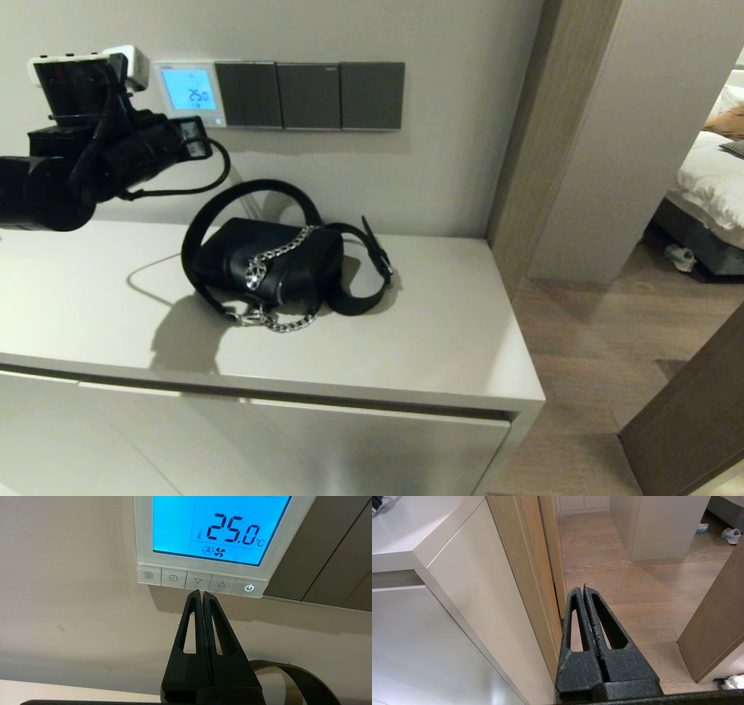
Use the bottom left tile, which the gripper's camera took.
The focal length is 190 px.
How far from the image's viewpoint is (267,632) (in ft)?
0.602

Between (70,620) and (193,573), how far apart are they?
142mm

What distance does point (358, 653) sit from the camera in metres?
0.202

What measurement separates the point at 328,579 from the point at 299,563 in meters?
0.025

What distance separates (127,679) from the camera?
0.905 feet

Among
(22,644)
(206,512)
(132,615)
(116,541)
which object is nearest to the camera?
(206,512)

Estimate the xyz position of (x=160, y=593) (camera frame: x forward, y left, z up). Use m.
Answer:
(0.154, 0.021, 0.008)

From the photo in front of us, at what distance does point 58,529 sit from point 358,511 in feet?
0.559

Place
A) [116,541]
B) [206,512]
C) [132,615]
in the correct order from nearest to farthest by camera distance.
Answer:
1. [206,512]
2. [116,541]
3. [132,615]

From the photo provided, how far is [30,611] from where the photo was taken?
17.9 centimetres

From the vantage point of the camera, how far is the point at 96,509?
0.110 meters

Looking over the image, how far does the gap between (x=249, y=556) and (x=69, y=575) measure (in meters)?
0.132

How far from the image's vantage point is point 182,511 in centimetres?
9.3

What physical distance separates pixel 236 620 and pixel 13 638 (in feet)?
0.809

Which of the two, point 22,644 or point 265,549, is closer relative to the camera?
point 265,549

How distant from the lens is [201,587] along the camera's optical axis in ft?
0.413

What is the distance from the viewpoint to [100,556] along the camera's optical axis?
0.133 m

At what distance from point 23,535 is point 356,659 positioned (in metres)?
0.329

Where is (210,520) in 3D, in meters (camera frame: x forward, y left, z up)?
(0.097, -0.012, 0.042)

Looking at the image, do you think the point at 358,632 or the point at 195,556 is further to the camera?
the point at 358,632

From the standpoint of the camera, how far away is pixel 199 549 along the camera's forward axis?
0.352 ft

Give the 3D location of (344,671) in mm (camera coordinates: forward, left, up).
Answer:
(229, -193, -83)
